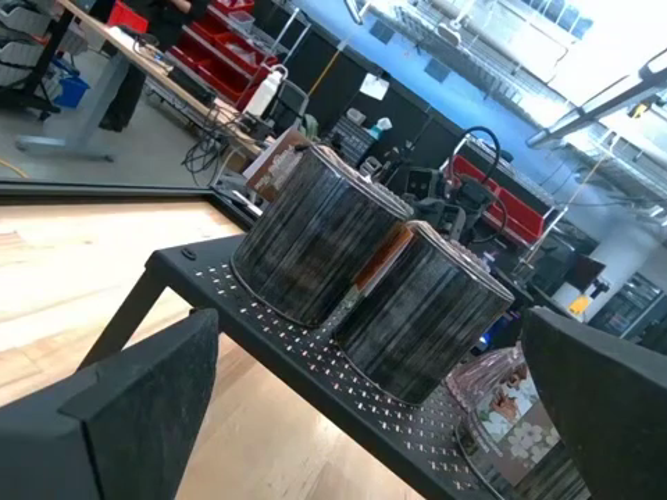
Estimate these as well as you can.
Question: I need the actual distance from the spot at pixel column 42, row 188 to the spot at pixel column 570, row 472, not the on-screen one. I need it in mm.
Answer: It's about 520 mm.

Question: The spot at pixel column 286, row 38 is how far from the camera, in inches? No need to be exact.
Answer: Depth: 155 in.

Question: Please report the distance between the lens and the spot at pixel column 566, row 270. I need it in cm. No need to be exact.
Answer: It's about 352 cm away.

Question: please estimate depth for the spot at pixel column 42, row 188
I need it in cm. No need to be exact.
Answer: I'd say 47 cm.

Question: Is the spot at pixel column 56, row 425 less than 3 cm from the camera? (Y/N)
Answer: N

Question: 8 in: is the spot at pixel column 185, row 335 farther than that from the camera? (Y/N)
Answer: N

